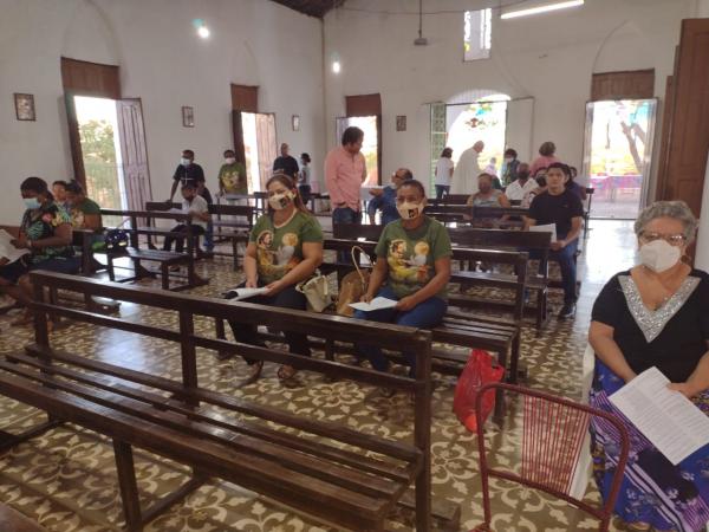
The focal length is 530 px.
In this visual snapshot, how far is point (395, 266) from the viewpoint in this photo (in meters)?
3.11

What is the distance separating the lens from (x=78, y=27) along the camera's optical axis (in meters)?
7.68

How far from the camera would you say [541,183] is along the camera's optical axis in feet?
23.4

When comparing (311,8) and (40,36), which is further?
(311,8)

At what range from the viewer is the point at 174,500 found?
7.35ft

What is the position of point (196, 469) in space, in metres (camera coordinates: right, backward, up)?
(-0.70, -2.36, -0.91)

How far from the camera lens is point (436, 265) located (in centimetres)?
301

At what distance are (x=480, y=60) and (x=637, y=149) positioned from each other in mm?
3899

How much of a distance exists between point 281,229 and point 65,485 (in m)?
1.77

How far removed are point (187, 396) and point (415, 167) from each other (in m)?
11.2

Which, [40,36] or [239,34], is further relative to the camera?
[239,34]

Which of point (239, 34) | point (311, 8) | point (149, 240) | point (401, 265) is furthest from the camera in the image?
point (311, 8)

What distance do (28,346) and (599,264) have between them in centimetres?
622

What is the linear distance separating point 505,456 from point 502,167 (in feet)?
32.6

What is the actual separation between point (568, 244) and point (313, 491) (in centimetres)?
369

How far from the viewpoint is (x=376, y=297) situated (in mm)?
3145

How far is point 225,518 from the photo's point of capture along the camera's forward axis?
214cm

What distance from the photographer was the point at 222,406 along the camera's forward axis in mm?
2152

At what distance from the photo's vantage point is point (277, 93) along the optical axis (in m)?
11.7

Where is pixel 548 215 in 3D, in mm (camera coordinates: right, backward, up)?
(1716, -4660, 443)

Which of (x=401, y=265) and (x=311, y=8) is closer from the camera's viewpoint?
(x=401, y=265)

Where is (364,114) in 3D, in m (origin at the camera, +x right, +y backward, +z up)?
(0.25, -13.12, 3.78)

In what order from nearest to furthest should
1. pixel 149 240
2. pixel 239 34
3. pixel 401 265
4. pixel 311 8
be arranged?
pixel 401 265 < pixel 149 240 < pixel 239 34 < pixel 311 8
